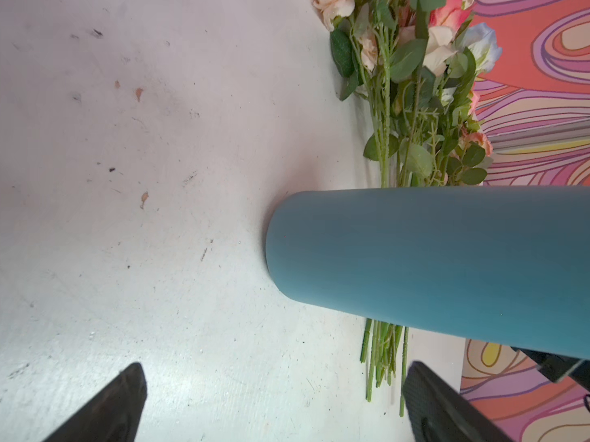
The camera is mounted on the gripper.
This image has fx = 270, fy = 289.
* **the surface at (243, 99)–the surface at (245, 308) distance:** 16.5 centimetres
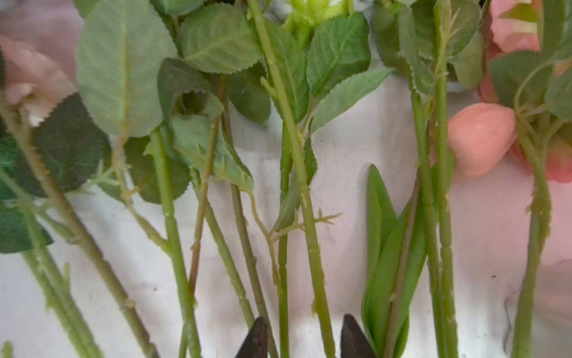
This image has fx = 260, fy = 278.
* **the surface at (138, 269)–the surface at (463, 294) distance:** 18.2 centimetres
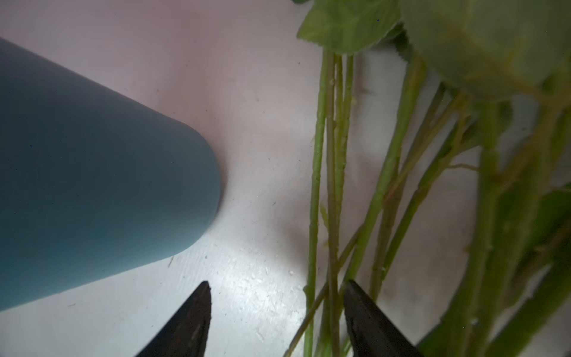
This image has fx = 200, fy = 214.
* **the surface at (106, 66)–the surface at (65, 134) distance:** 18.9 centimetres
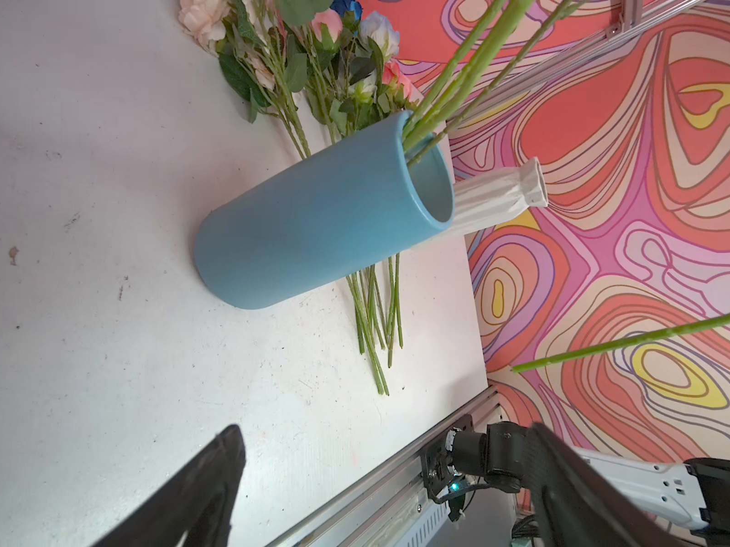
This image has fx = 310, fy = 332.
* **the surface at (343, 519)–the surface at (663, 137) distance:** 87.4 centimetres
